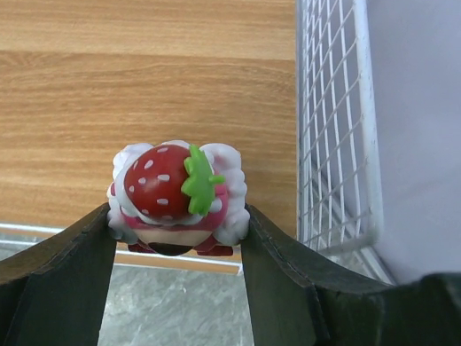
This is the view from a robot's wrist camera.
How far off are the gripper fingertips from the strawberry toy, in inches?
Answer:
About 1.7 inches straight-line.
